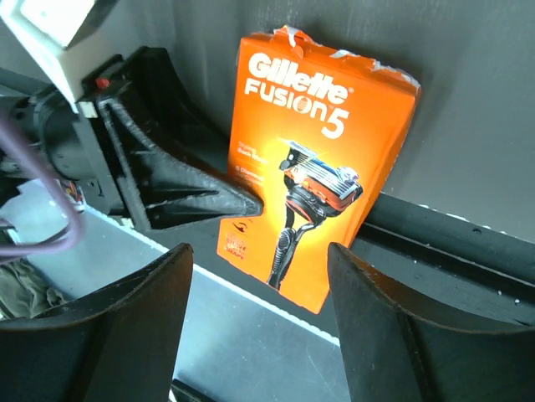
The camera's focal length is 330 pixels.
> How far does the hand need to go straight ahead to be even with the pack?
~6.2 centimetres
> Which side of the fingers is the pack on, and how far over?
Right 3.6 centimetres
